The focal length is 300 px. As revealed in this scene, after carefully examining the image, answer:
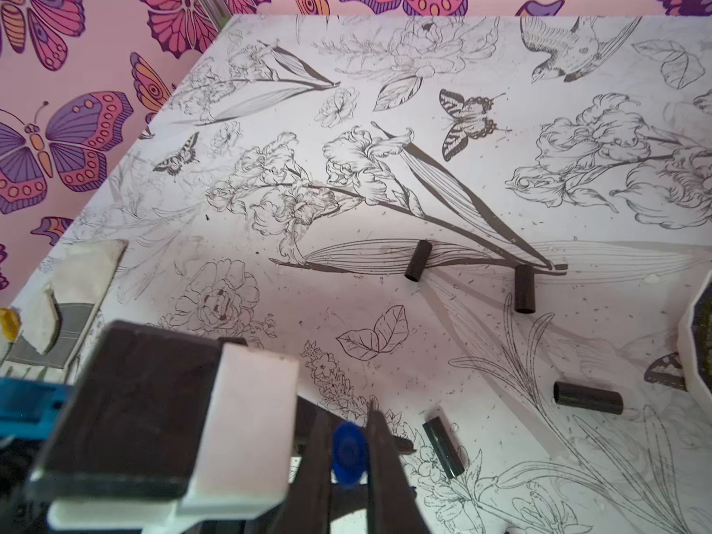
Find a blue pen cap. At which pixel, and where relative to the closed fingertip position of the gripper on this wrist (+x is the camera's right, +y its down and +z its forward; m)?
(348, 450), offset (0.002, -0.002, -0.012)

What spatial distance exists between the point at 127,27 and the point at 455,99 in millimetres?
578

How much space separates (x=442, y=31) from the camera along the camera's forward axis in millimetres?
384

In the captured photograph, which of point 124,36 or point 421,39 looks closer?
point 421,39

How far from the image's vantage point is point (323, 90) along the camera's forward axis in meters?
0.409

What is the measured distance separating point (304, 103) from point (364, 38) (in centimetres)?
12.6

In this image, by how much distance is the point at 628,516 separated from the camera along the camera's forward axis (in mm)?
184

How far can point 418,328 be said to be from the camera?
256 millimetres

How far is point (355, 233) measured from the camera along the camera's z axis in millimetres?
309

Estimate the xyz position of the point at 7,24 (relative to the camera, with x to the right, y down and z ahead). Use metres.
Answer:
(-0.488, -0.318, 0.395)

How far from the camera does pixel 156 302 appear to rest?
1.158 feet

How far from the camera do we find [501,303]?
9.67 inches

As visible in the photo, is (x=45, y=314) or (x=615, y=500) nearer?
(x=615, y=500)

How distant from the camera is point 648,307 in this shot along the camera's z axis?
21.9 cm

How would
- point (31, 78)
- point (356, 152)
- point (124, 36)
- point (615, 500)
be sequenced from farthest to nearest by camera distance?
point (124, 36)
point (31, 78)
point (356, 152)
point (615, 500)

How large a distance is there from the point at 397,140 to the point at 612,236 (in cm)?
21.4

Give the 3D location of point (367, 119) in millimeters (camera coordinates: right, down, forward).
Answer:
(13, -169, 364)

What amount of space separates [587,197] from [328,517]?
294 mm
